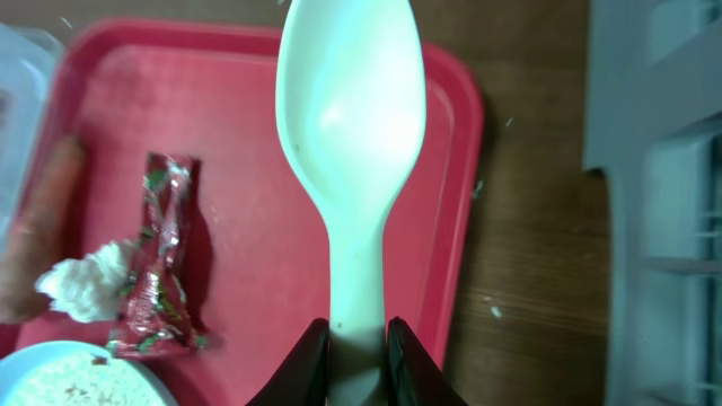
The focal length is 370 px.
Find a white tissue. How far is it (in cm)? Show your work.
Pixel: (81, 283)
Edges: (53, 267), (121, 286)
Apparent size = sqrt((121 - 53)^2 + (286 - 267)^2) = 71 px
True size: about 3.9 cm
Distance from the camera = focal length * true size / apparent size = 370 * 3.9 / 71 = 20.3 cm
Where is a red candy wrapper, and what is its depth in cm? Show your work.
Pixel: (153, 332)
Edges: (146, 171), (156, 355)
Apparent size = sqrt((156 - 146)^2 + (355 - 171)^2) = 184 px
True size: about 11.5 cm
Distance from the camera = focal length * true size / apparent size = 370 * 11.5 / 184 = 23.1 cm
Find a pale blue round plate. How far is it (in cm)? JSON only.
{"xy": [26, 360], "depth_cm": 23.3}
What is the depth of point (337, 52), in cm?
10.1
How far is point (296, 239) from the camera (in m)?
0.23
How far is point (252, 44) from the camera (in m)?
0.25
